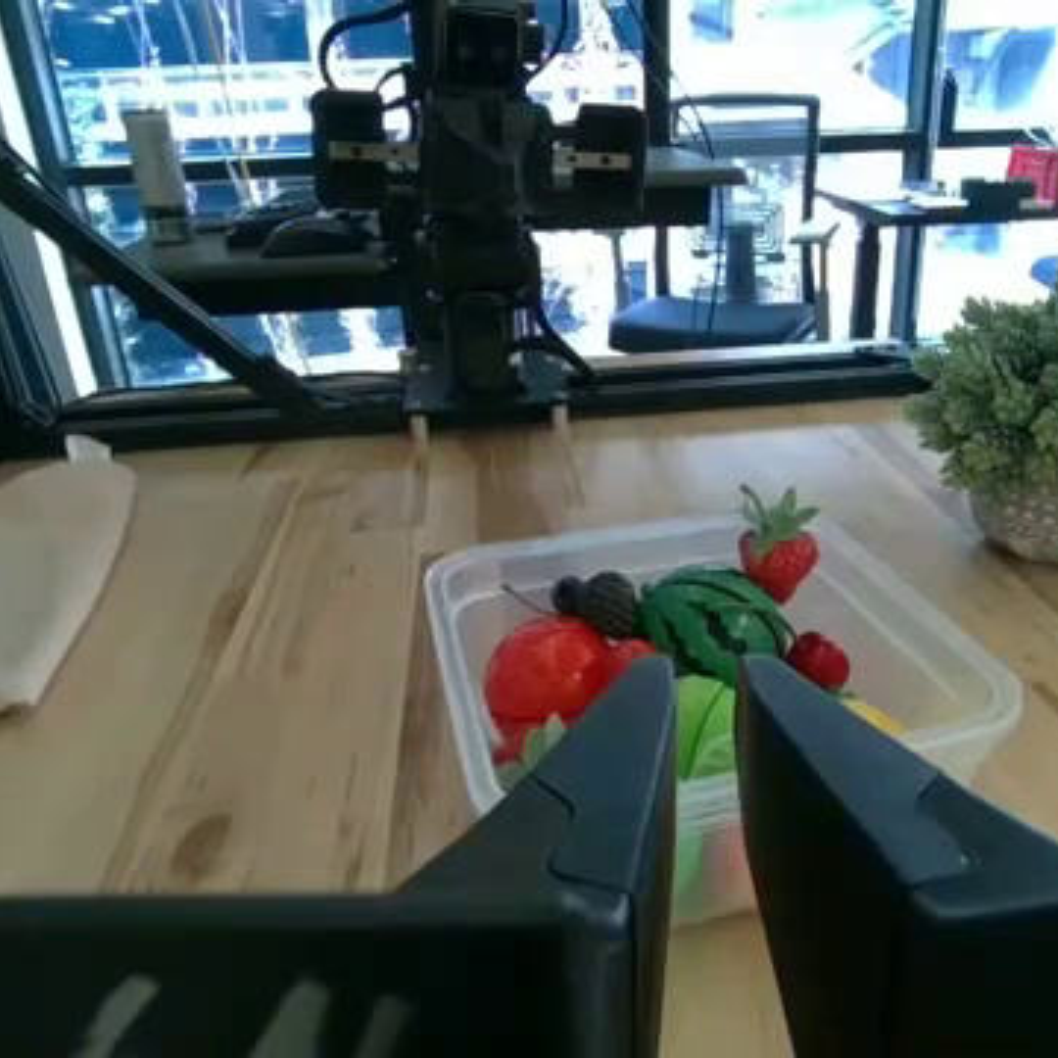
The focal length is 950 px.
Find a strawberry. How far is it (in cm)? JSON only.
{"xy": [774, 545], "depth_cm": 40.3}
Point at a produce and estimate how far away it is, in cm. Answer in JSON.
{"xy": [545, 671], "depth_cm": 37.2}
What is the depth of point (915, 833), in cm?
6.5
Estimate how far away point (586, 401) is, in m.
0.831
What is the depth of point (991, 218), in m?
2.339
